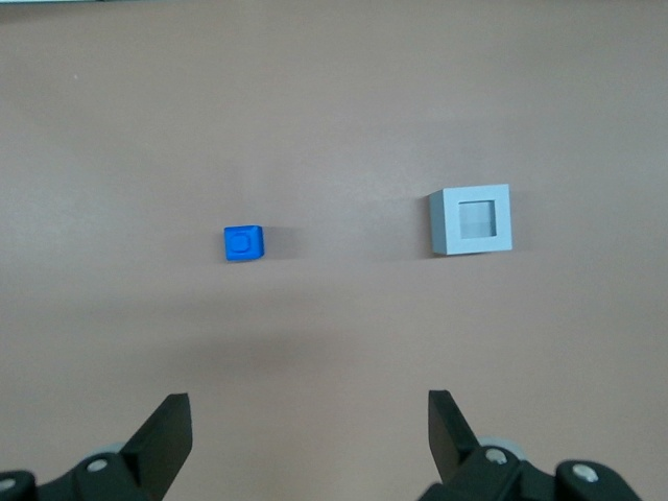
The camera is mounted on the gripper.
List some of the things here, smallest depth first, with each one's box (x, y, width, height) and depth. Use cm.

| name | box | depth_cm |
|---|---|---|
| blue cube | [223, 225, 41, 36] | 54.9 |
| light blue square box | [429, 185, 83, 70] | 55.7 |

